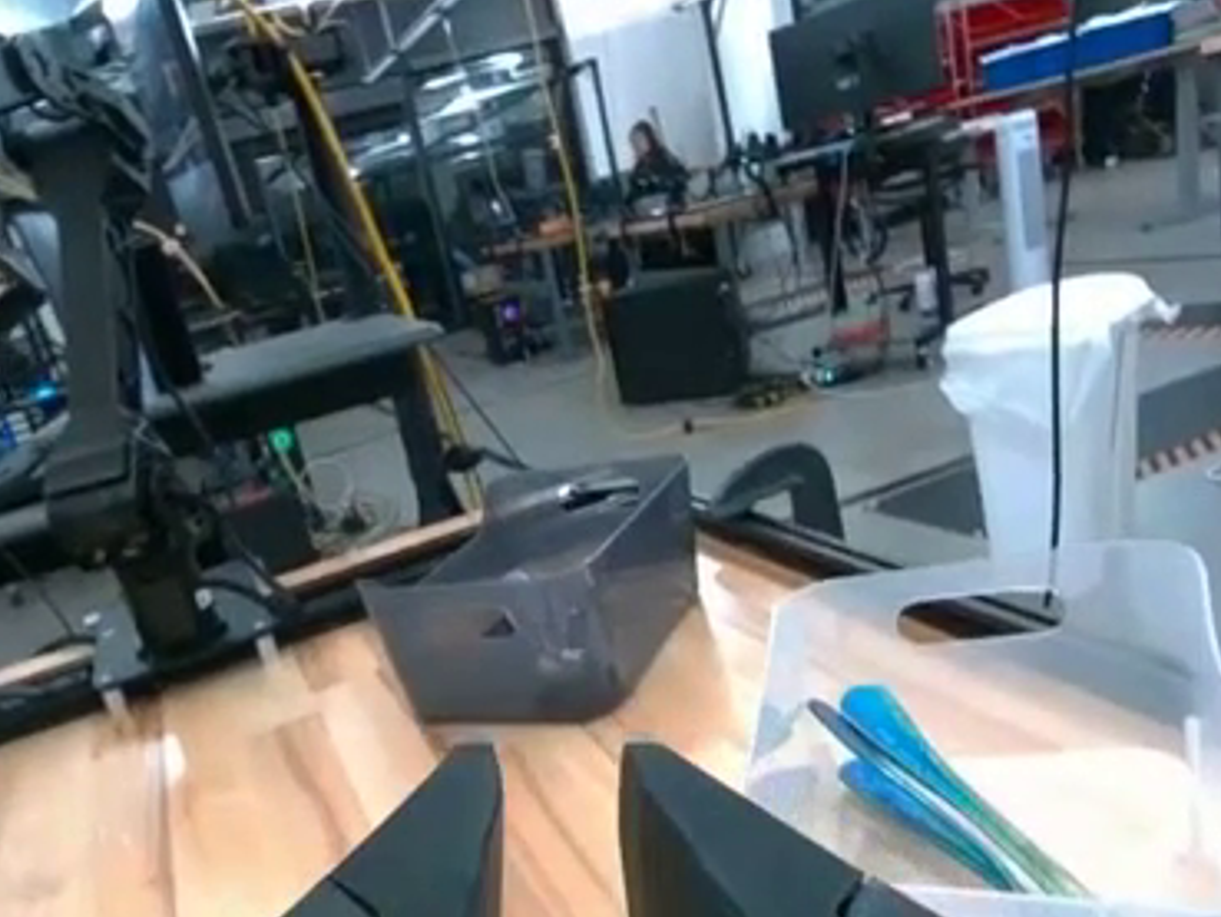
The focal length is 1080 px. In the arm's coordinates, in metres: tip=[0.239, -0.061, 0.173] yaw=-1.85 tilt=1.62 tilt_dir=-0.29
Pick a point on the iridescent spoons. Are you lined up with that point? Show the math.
Iridescent spoons: at (928, 792)
Spot straight below the gripper: below the picture
Offset right in the picture ≈ 0.113 m
Offset up in the picture ≈ 0.240 m
Picture right, in the arm's axes = (cos(yaw), sin(yaw)) = (cos(-1.85), sin(-1.85)) = (-0.276, -0.961)
Picture up, in the arm's axes = (-sin(yaw), cos(yaw)) = (0.961, -0.276)
Move = offset right × picture right + offset up × picture up = 0.113 × (-0.276, -0.961) + 0.240 × (0.961, -0.276) = (0.199, -0.175) m
New position = tip + move = (0.239, -0.061) + (0.199, -0.175) = (0.438, -0.236) m
Length of the move = √(0.199² + (-0.175)²) = 0.265 m
Lined up (within 0.02 m)? 0.265 ≥ 0.02, so no
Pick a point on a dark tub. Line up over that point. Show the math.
Dark tub: at (531, 627)
Spot straight below the gripper: below the picture
Offset right in the picture ≈ -0.013 m
Offset up in the picture ≈ 0.402 m
Picture right, in the arm's axes = (cos(yaw), sin(yaw)) = (cos(-1.85), sin(-1.85)) = (-0.276, -0.961)
Picture up, in the arm's axes = (-sin(yaw), cos(yaw)) = (0.961, -0.276)
Move = offset right × picture right + offset up × picture up = -0.013 × (-0.276, -0.961) + 0.402 × (0.961, -0.276) = (0.390, -0.098) m
New position = tip + move = (0.239, -0.061) + (0.390, -0.098) = (0.629, -0.159) m
Length of the move = √(0.390² + (-0.098)²) = 0.402 m
Lined up before the move (within 0.02 m)? 0.402 ≥ 0.02, so no
